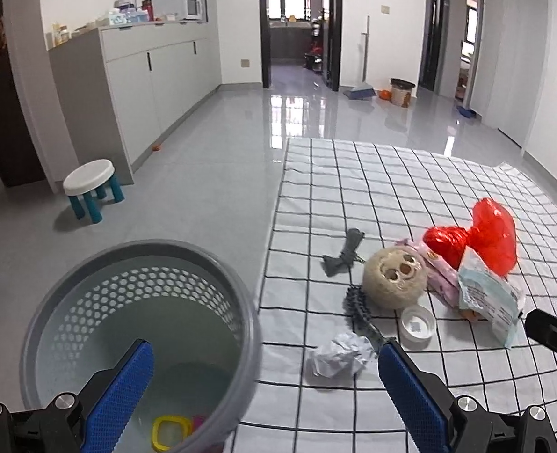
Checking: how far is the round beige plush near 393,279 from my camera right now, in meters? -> 0.261 m.
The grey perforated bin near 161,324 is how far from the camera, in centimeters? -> 37.8 cm.
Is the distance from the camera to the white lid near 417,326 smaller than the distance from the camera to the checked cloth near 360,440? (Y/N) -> N.
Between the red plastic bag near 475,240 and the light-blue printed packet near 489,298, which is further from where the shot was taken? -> The red plastic bag.
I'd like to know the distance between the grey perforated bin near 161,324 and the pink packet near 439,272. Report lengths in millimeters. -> 380 mm.
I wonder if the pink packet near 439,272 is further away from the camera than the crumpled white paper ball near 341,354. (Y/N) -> Y.
